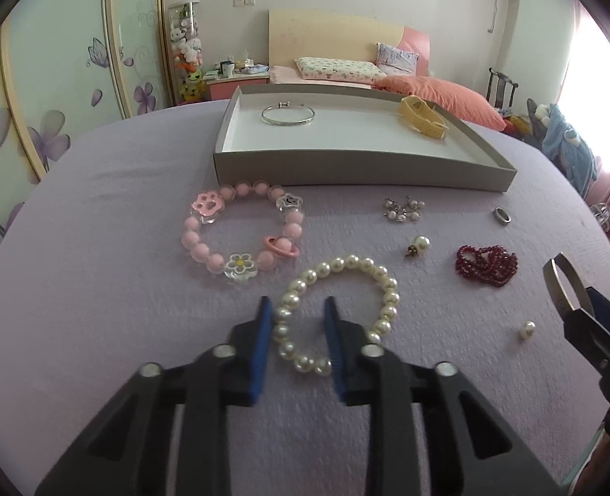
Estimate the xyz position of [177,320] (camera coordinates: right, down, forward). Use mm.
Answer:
(-71, 40, 120)

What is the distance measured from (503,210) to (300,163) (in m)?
0.22

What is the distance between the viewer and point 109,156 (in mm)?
230

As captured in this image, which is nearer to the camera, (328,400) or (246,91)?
(328,400)

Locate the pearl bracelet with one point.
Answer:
(389, 312)

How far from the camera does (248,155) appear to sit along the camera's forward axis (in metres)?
0.16

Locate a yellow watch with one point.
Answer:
(422, 117)

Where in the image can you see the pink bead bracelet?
(240, 231)

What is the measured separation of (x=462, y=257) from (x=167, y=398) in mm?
192

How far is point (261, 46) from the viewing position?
1.50m

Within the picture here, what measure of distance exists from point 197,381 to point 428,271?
5.85 inches

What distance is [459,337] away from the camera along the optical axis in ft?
0.40

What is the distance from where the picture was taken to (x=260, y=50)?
153.2cm

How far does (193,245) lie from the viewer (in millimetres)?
143

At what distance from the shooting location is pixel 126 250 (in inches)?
5.73

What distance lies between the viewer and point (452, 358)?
0.373ft

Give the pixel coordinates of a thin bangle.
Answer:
(287, 114)

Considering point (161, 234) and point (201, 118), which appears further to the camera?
point (201, 118)

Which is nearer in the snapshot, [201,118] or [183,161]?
[183,161]

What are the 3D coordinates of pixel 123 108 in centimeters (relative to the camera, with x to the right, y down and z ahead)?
(-105.2, -81.2, 97.6)

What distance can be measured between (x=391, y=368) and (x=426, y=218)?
0.15 meters

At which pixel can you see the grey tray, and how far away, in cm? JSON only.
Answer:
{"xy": [364, 171], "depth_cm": 18.8}
